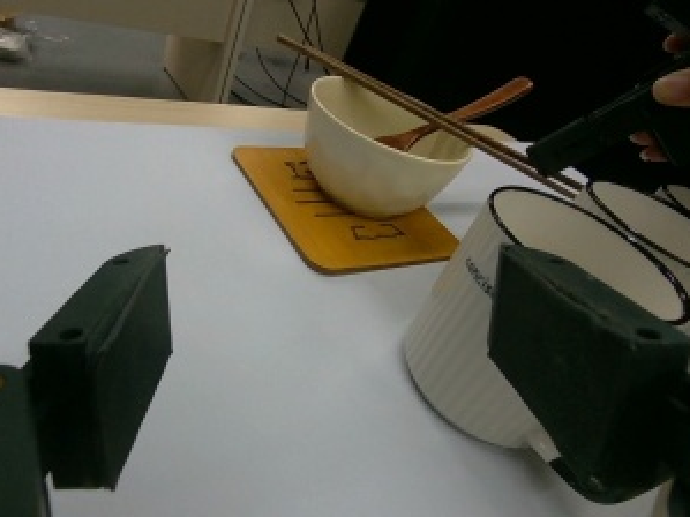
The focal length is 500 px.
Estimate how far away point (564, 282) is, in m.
0.084
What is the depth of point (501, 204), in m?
0.233
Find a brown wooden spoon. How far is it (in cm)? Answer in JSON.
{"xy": [465, 114], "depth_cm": 37.5}
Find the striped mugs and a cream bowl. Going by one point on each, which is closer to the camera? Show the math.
Striped mugs: at (460, 342), depth ≈ 22.0 cm
Cream bowl: at (379, 151), depth ≈ 30.0 cm
Compare the depths: 22.0 < 30.0
Closer to the camera: striped mugs
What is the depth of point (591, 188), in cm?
27.0
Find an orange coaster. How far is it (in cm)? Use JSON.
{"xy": [338, 220], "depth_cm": 34.3}
